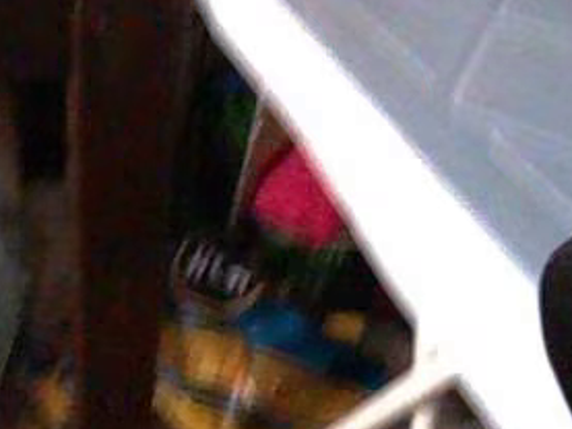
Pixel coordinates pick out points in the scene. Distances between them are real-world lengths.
The vector from the point at x=54, y=384 to the point at x=141, y=62 has a length of 23.6 inches.
The camera is separated from the point at x=391, y=69 by 13.0 inches.
For the point at x=141, y=62 versus the point at x=54, y=384, closer to the camera is the point at x=141, y=62.
Measured in 3D, the distance from the point at x=304, y=273 to the point at x=209, y=386 is 6.4 inches.
The point at x=304, y=273 sits 36.4 inches from the camera.
